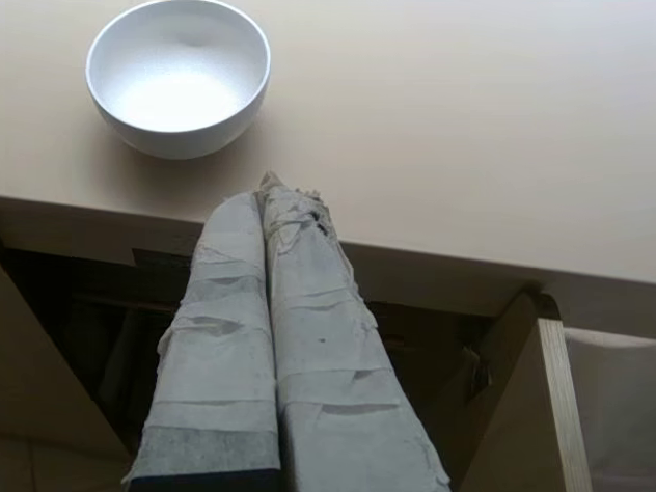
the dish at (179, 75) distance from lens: 45 cm.
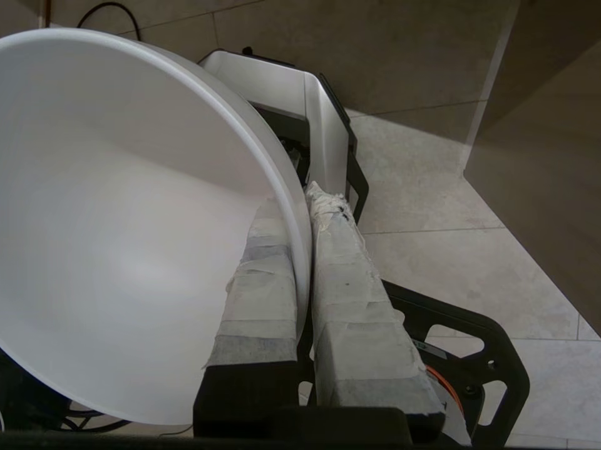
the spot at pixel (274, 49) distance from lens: 111 cm.
